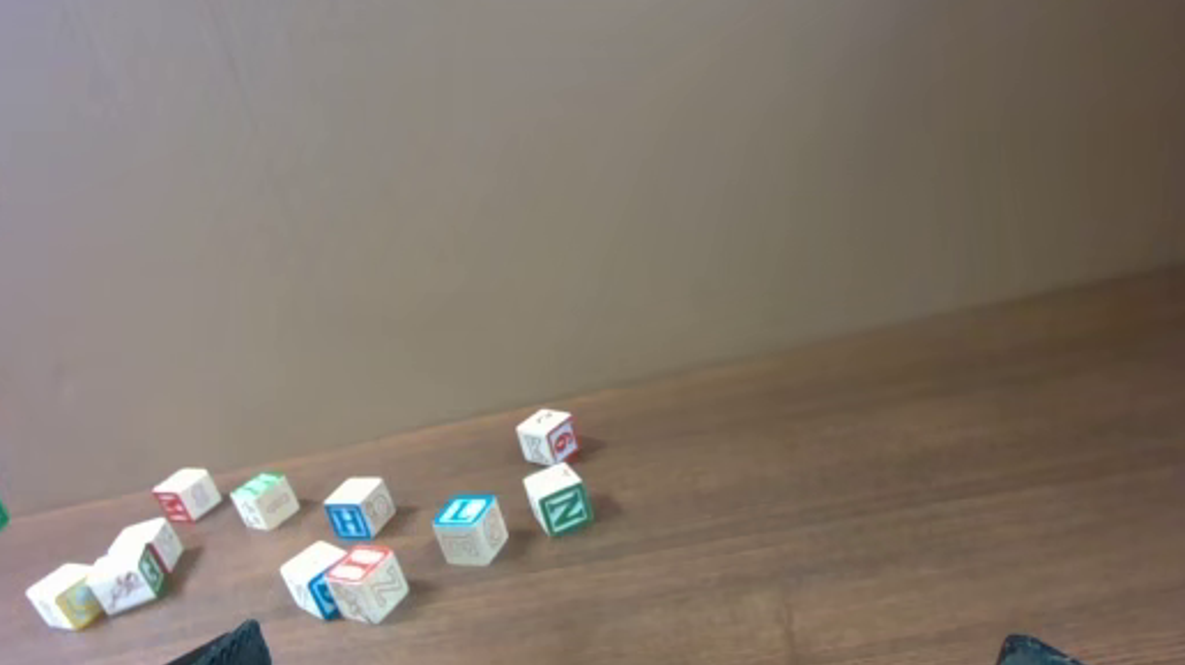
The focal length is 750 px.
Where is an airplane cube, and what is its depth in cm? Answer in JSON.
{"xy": [470, 532], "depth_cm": 43.6}
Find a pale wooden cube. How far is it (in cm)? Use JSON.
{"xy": [302, 571], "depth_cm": 42.7}
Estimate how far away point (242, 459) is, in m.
0.666
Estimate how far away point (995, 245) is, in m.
0.613
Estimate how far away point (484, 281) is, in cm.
60.8
